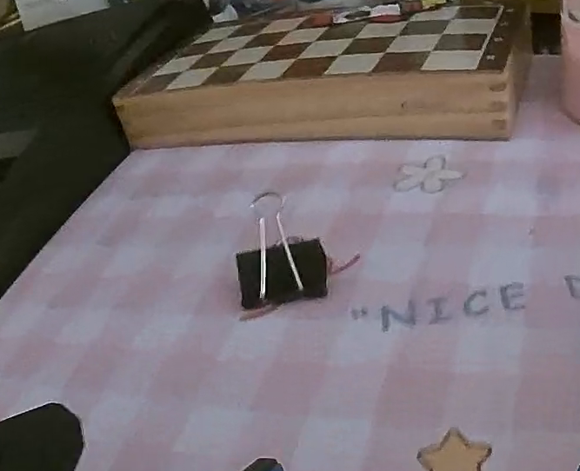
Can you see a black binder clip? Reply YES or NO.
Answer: YES.
